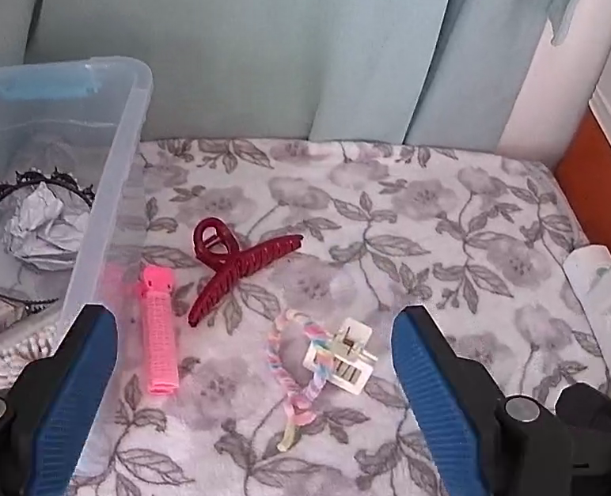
the spot at [100, 15] depth: 36.0 centimetres
sensor-to-spot at [82, 352] distance: 9.3 centimetres
nearer item, the spot at [126, 425] vs the spot at [510, 294]: The spot at [126, 425]
Distance (the spot at [100, 15], the spot at [286, 350]): 32.8 centimetres
the spot at [345, 472] vs the spot at [286, 350] nearer: The spot at [345, 472]
